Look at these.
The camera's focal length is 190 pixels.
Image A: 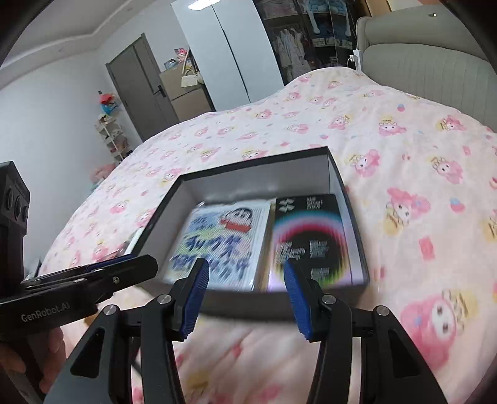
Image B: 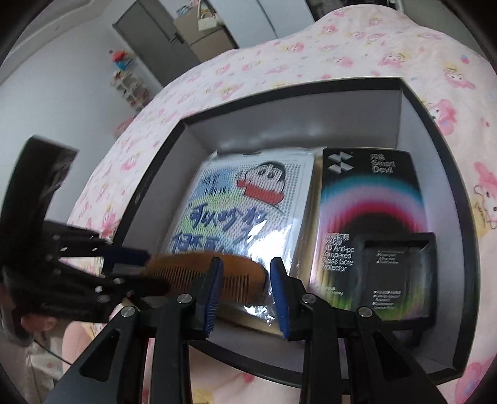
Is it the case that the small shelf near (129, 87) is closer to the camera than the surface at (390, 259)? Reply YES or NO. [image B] NO
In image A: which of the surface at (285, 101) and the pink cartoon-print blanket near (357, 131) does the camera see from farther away The farther one is the surface at (285, 101).
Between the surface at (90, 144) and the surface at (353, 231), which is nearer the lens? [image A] Going with the surface at (353, 231).
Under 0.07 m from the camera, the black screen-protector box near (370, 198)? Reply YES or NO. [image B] NO
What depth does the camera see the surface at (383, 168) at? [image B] About 0.149 m.
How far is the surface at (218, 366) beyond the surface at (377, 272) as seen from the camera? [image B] Depth difference is 0.037 m.
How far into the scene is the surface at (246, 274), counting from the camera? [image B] Approximately 0.149 m.
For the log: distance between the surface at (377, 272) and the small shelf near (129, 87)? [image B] It's about 2.801 m.
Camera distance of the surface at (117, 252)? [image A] 0.397 m.
